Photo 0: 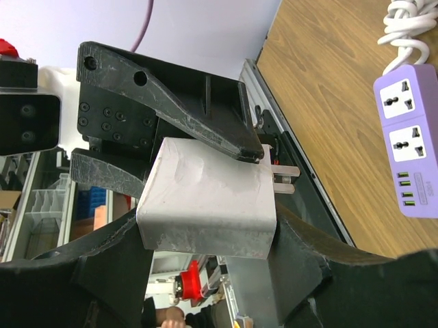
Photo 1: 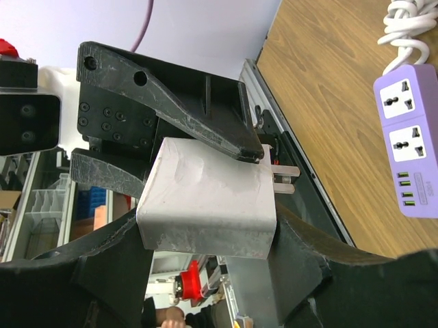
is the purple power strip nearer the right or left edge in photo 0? Right.
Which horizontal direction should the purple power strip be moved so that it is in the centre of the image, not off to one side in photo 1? Left.
